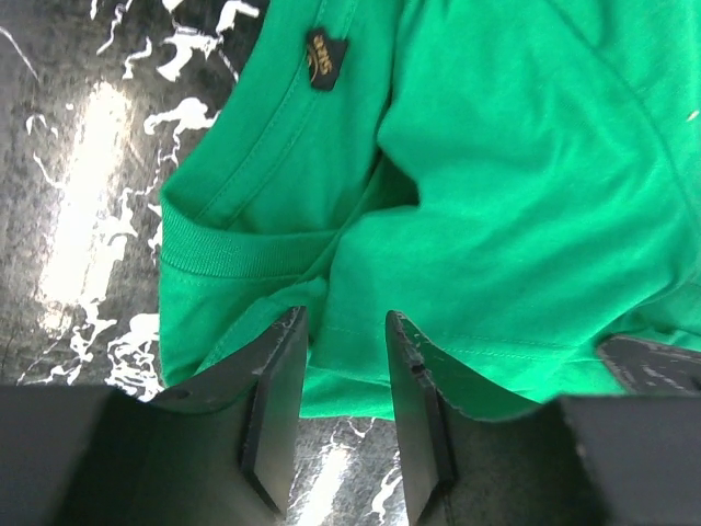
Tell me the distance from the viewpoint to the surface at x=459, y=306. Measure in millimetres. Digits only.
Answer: 177
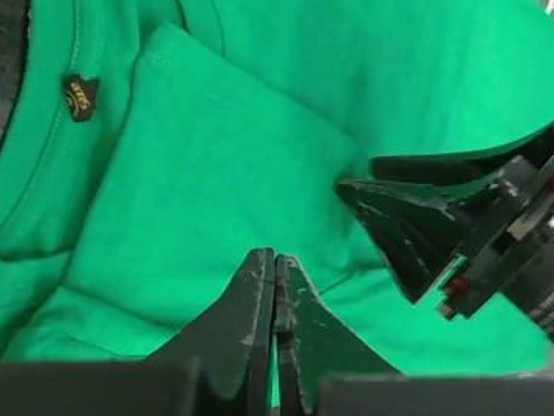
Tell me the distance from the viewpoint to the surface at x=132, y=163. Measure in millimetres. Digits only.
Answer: 249
